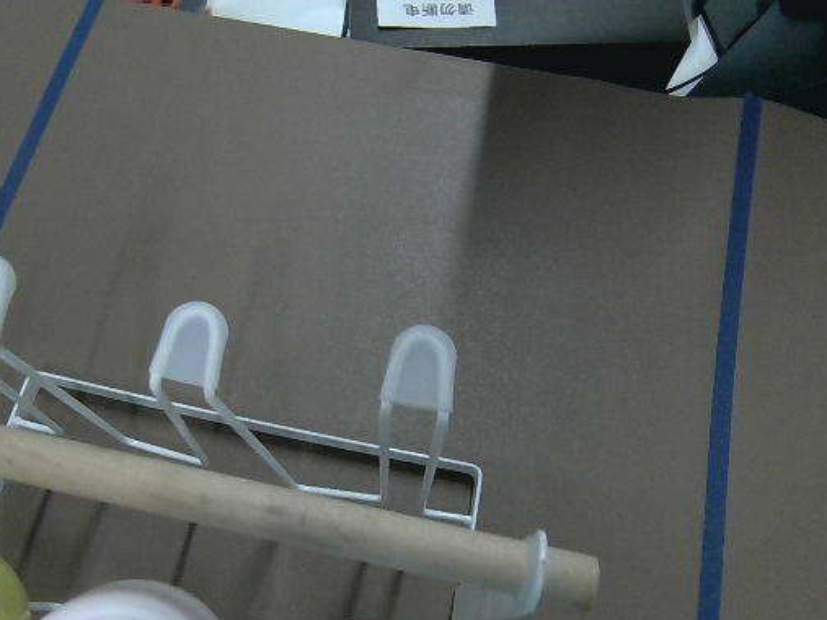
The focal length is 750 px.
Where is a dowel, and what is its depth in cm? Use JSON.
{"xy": [227, 500], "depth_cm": 18.6}
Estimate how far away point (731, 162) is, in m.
0.427
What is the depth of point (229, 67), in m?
0.453
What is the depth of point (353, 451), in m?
0.371
